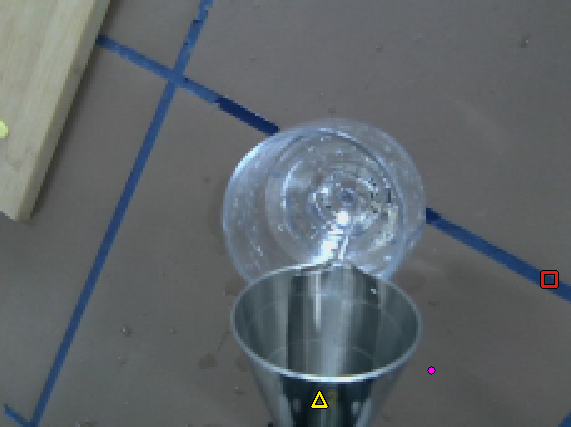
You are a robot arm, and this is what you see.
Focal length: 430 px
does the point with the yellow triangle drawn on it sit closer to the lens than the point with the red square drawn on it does yes
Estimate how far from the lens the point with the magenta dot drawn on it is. The point with the magenta dot drawn on it sits about 13.2 inches away.
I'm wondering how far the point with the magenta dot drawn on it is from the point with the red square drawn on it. It comes to 4.3 inches.
